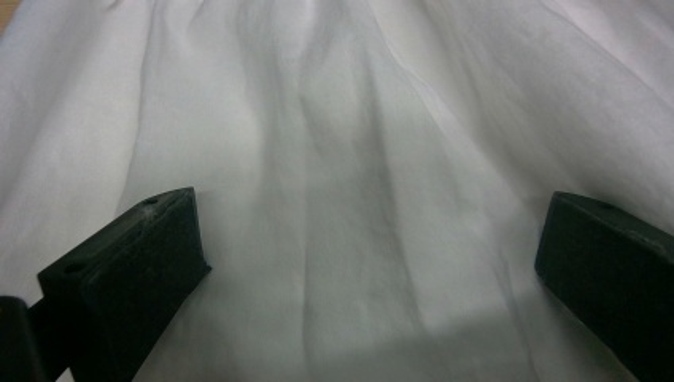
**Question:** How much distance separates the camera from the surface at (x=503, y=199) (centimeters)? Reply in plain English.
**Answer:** Estimated at 9.9 cm.

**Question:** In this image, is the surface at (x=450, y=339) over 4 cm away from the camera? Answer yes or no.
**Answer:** Yes.

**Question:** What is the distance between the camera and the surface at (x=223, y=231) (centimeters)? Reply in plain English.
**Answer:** About 10.9 cm.

